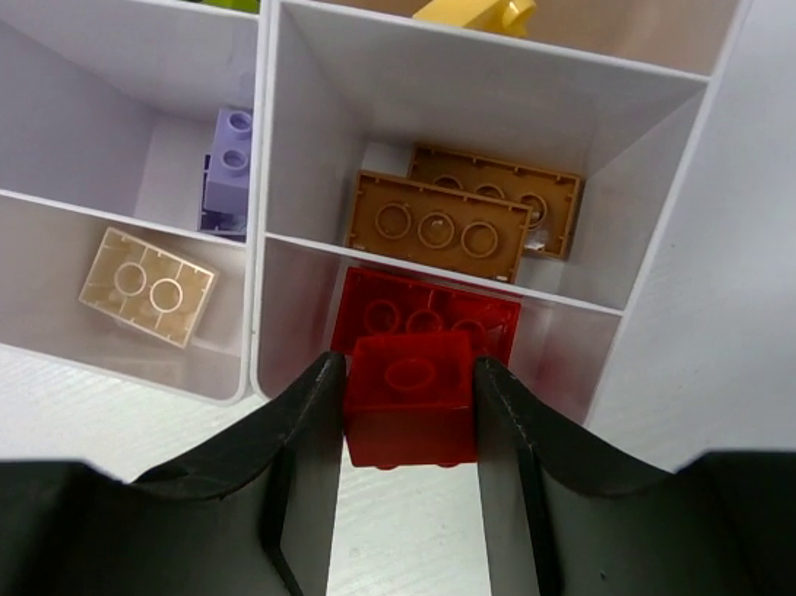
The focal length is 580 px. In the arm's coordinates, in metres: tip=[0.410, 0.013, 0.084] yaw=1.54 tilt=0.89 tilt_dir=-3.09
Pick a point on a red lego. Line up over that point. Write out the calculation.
Red lego: at (411, 395)
Spot straight below the gripper: (408, 367)
Offset right in the picture: about 0.003 m
Offset up in the picture: about -0.004 m
Picture right, in the arm's axes = (cos(yaw), sin(yaw)) = (cos(1.54), sin(1.54)) = (0.031, 1.000)
Picture up, in the arm's axes = (-sin(yaw), cos(yaw)) = (-1.000, 0.031)
Move = offset right * picture right + offset up * picture up = 0.003 * (0.031, 1.000) + (-0.004) * (-1.000, 0.031) = (0.004, 0.003) m
Target = tip + move = (0.410, 0.013) + (0.004, 0.003) = (0.414, 0.016) m
Distance to move = sqrt(0.004^2 + 0.003^2) = 0.005 m
Lined up already (within 0.02 m)? 0.005 < 0.02, so yes
